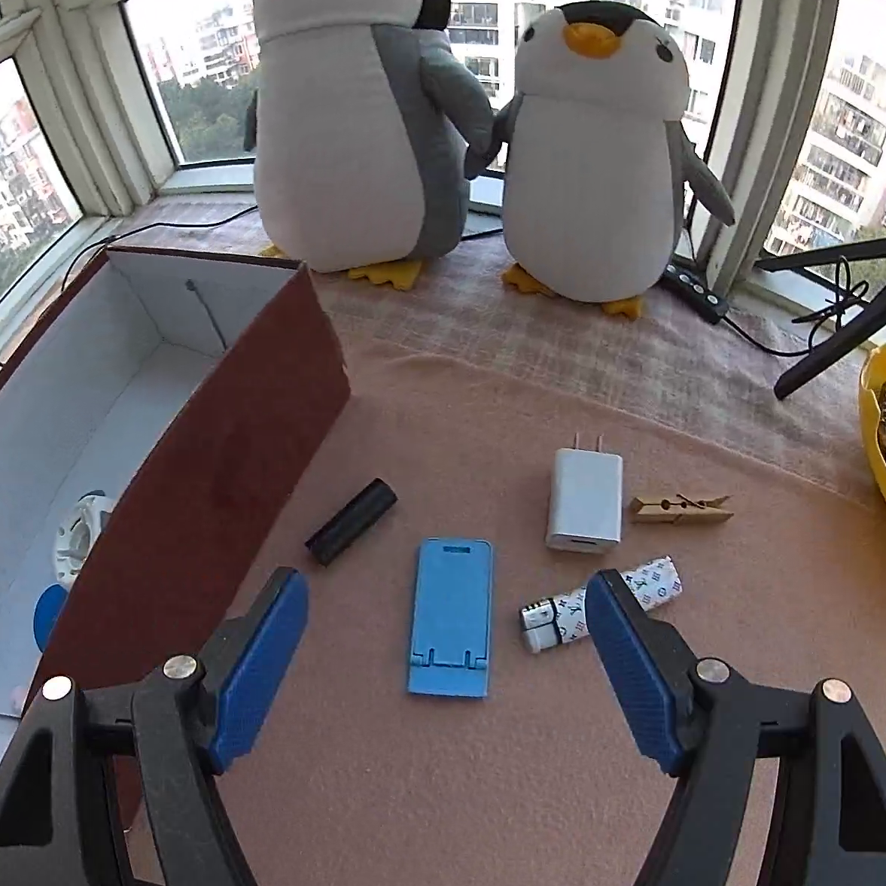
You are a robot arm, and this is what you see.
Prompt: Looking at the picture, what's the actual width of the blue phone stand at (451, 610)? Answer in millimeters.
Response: 38 millimeters.

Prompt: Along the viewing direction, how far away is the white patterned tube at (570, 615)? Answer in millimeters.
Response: 202 millimeters.

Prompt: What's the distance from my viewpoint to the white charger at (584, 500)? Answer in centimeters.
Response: 21.8 centimeters.

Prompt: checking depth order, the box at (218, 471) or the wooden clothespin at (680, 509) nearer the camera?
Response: The box.

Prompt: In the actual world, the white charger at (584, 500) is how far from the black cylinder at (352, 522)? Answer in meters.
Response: 0.115 meters.

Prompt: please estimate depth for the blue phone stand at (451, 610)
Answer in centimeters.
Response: 21.3 centimeters.

